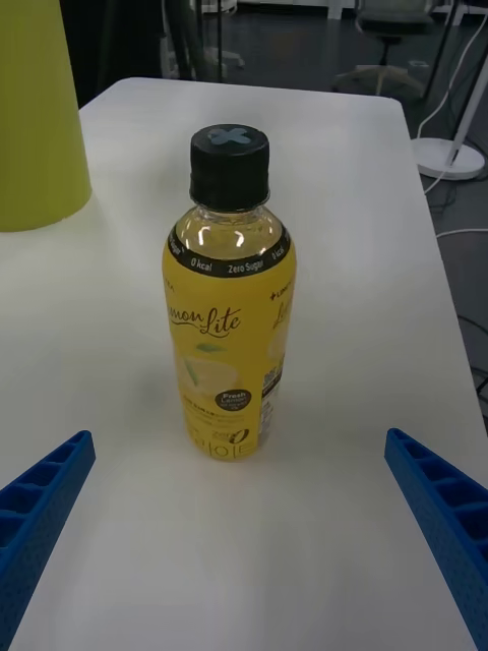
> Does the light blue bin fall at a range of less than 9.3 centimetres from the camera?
no light blue bin in view
> Where along the depth axis is the black cap, counting from the camera, in centimetres?
14.1
